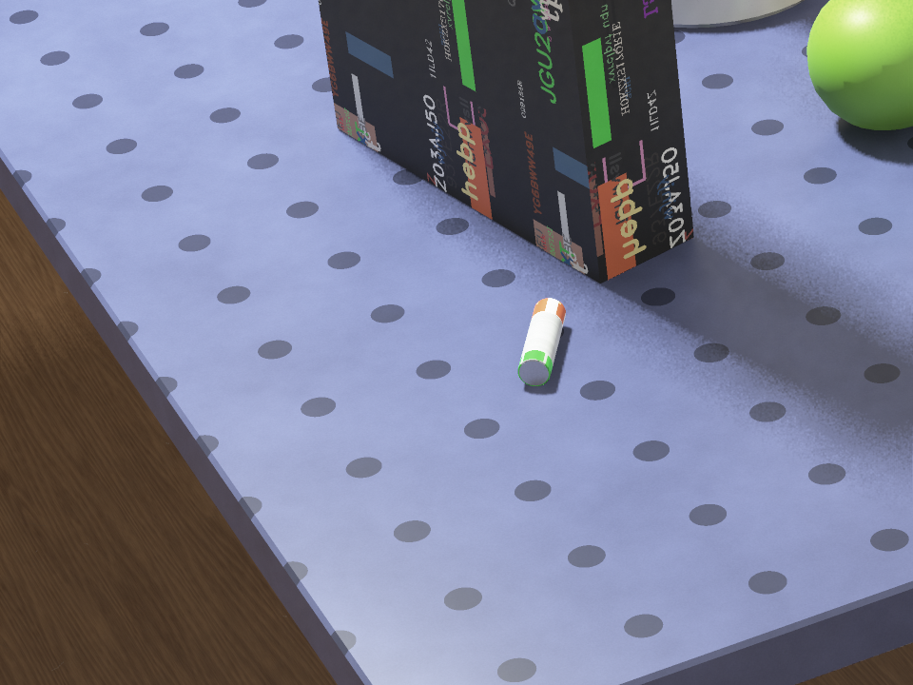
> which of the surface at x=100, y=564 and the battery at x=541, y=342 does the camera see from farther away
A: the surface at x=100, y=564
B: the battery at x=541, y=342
A: the surface at x=100, y=564
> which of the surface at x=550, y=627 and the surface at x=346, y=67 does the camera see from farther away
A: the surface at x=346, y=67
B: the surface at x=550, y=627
A: the surface at x=346, y=67
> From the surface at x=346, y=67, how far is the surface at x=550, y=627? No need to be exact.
0.4 metres
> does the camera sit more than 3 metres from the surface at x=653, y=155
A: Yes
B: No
B: No
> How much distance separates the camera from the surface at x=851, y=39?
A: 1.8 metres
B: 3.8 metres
A: 1.8 metres
